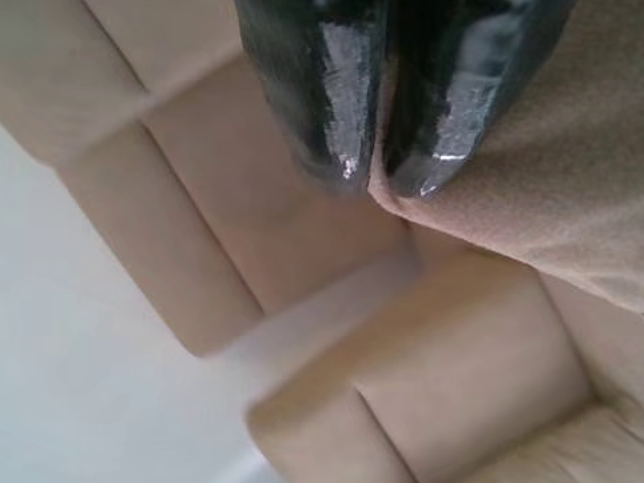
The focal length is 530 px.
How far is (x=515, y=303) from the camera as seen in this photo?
0.923m

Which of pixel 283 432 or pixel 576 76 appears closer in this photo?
pixel 576 76

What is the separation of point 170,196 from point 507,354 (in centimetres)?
71.2

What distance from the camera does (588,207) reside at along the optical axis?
97 mm

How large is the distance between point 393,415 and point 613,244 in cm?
90.9

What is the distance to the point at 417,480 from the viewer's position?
3.319 ft

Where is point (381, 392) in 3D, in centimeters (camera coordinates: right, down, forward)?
(10.4, 26.5, 94.1)

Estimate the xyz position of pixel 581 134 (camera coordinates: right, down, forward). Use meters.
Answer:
(0.045, -0.019, 0.091)

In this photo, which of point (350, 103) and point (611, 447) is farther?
point (611, 447)

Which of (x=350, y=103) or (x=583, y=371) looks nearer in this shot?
(x=350, y=103)

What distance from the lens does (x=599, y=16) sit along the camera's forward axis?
81 mm

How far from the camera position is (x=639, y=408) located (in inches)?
36.01

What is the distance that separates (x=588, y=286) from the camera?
0.124 metres

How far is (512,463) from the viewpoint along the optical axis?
0.959m

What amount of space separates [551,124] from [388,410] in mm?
923

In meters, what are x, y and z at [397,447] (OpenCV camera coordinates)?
(0.138, 0.377, 0.982)

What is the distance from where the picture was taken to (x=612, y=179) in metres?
0.094

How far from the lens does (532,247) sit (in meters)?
0.109

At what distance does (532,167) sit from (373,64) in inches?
1.88

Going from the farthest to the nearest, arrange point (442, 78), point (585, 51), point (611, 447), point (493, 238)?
point (611, 447) > point (493, 238) > point (585, 51) > point (442, 78)

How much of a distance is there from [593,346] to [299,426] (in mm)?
526

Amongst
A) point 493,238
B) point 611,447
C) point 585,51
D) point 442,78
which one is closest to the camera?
point 442,78

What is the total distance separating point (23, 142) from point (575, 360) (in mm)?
1012
